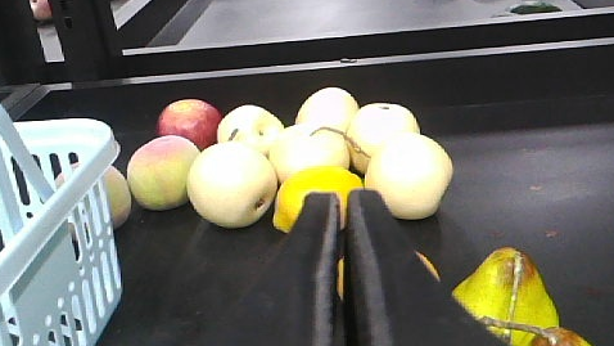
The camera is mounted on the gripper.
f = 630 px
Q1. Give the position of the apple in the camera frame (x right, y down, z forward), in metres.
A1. -0.098, 0.094, 0.599

